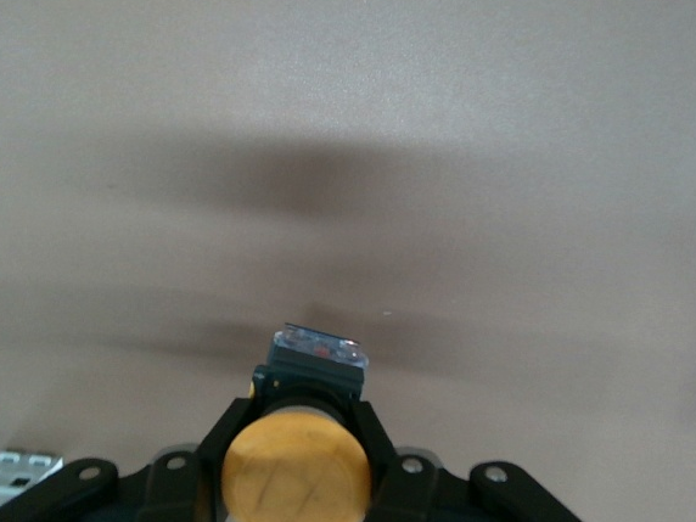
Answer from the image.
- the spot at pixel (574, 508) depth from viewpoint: 266 millimeters
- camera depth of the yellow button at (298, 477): 120 millimeters
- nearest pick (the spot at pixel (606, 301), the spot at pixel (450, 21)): the spot at pixel (450, 21)
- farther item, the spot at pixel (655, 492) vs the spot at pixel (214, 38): the spot at pixel (655, 492)
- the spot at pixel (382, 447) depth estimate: 128 millimeters
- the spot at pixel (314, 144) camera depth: 215 millimeters
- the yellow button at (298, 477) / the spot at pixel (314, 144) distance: 144 millimeters
